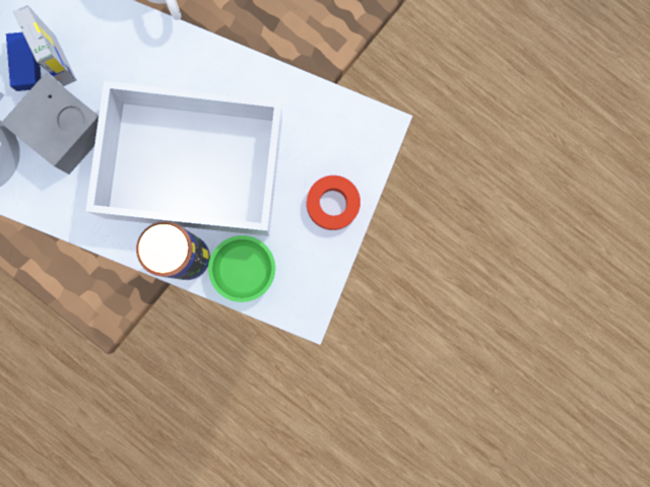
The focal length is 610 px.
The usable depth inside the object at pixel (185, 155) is 5.4 centimeters.
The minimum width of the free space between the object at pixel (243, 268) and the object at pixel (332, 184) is 6.1 centimeters.
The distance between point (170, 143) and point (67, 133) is 11.1 centimeters.
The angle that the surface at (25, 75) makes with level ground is 0 deg.
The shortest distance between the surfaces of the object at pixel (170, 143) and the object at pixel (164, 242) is 0.9 centimeters.
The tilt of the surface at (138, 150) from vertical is 90 deg.
